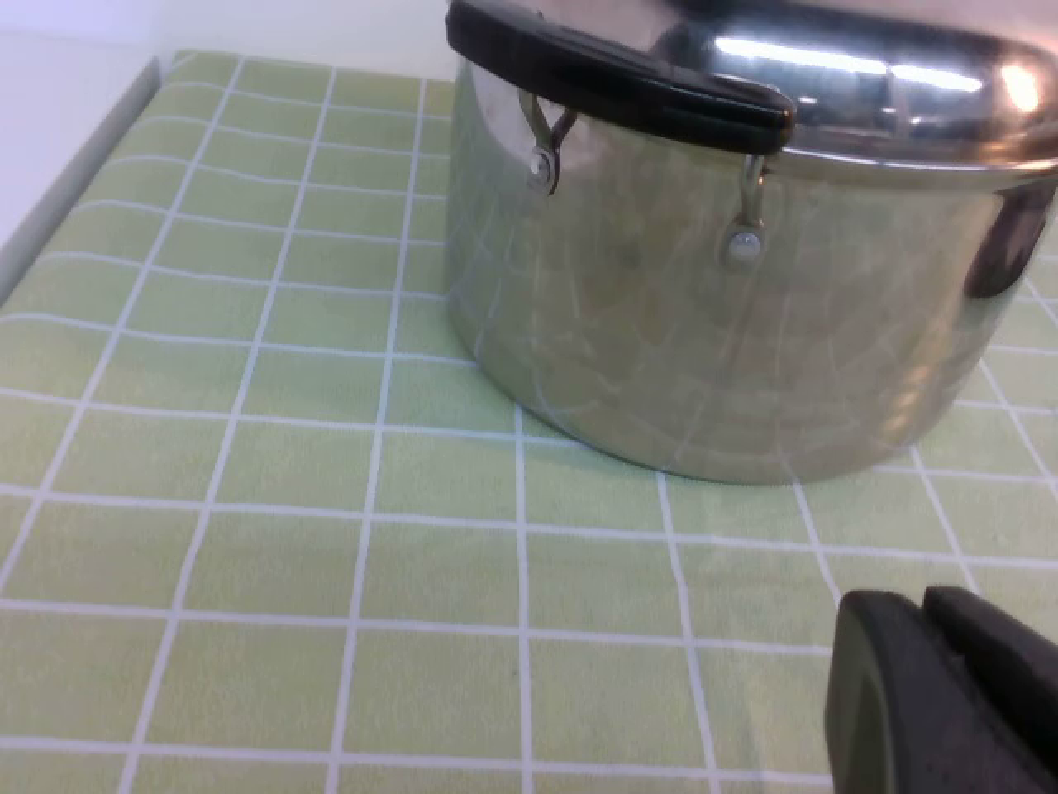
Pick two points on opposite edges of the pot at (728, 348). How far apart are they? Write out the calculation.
Real size ≈ 18.6 cm
Opposite edges: (447, 242), (1037, 242)
Size in the image = 1037 - 447 = 590 px
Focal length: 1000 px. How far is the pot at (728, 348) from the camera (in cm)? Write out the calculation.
Distance = focal length · real size / size in the image = 1000 · 18.6 / 590 = 31.5 cm
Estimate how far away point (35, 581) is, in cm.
28.6
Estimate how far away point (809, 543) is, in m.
0.333
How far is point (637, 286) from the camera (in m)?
0.289
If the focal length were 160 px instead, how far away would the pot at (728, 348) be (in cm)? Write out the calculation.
Distance = focal length · real size / size in the image = 160 · 18.6 / 590 = 5.0 cm
